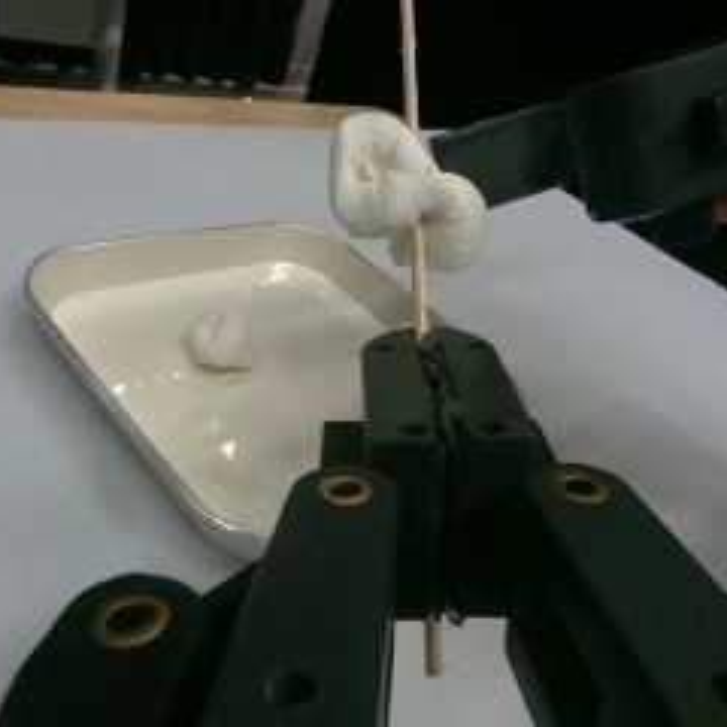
<question>Does the marshmallow @ 219,334 stretch wider than 0.04m? Yes or no?</question>
<answer>No</answer>
<question>What depth would a depth sensor at the camera report for the marshmallow @ 219,334? No need to be exact.</question>
<answer>The depth is 0.24m.</answer>
<question>From the shallow white tray @ 219,428, how far is the marshmallow @ 219,334? No need to be exact.</question>
<answer>Around 0.04m, point to point.</answer>
<question>Tell me how far into the scene the shallow white tray sits, measured from the camera. No need to be exact.</question>
<answer>0.22m from the camera.</answer>
